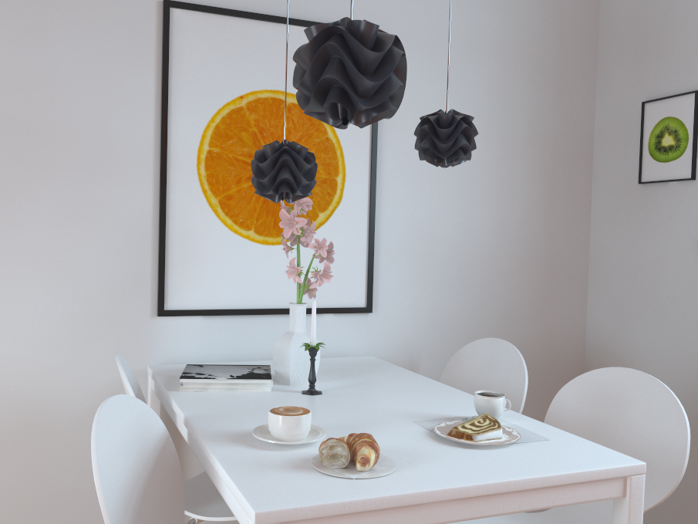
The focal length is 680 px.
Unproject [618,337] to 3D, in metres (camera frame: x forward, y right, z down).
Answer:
(2.88, 1.11, 0.31)

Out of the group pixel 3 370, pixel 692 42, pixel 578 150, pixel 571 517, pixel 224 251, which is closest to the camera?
pixel 571 517

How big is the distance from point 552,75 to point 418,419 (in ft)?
5.95

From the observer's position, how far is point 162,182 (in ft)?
7.39

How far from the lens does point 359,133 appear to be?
8.36ft

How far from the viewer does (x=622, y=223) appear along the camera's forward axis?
2.87m

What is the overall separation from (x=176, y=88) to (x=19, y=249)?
0.73m

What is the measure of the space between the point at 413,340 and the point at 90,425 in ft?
4.02

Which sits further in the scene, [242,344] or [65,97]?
[242,344]

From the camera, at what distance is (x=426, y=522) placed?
4.04 ft

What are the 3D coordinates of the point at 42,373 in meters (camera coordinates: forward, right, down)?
(2.14, -0.98, 0.36)

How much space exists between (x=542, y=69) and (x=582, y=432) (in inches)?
61.7

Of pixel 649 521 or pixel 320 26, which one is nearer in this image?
pixel 320 26

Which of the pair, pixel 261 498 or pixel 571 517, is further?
pixel 571 517

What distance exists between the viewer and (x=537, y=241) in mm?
2914

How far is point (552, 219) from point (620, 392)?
1.13 metres

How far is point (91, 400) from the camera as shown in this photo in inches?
86.8

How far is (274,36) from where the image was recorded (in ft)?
7.86

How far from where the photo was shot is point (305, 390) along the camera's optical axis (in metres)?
1.97

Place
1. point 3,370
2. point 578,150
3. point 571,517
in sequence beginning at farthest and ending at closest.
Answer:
point 578,150, point 3,370, point 571,517

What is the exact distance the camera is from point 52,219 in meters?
2.13

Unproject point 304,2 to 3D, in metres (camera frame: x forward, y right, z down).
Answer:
(2.45, -0.16, -0.93)

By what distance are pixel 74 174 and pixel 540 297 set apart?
1908 millimetres
